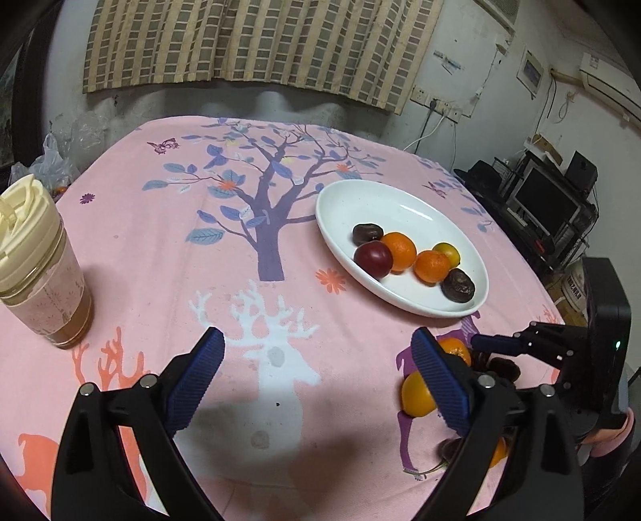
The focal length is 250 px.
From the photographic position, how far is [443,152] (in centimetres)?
115.1

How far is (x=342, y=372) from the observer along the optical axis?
0.601 ft

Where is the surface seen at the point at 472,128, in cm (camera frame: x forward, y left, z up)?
(104.7, -88.4, 77.1)

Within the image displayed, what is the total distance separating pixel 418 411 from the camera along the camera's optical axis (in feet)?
0.511

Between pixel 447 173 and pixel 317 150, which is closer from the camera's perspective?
pixel 317 150

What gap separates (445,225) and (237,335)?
35.7cm

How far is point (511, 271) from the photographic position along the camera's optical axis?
0.369 m

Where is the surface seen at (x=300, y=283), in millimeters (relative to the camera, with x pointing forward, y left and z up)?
(233, 16, -19)

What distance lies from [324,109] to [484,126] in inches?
38.10

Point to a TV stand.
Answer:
(553,200)

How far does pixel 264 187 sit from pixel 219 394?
278 mm

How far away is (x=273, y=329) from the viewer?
0.637ft

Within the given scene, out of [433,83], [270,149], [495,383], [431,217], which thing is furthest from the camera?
[433,83]

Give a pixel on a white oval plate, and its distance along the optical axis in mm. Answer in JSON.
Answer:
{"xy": [353, 200], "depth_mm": 352}

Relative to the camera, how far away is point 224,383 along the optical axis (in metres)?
0.152

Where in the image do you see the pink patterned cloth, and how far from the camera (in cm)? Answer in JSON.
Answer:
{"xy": [248, 225], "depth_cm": 27.4}

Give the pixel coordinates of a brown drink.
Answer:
[38,265]

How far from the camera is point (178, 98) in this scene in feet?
2.399

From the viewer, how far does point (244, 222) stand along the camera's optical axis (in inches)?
10.83

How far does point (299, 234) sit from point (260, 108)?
2.863 feet

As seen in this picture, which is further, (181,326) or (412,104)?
(412,104)
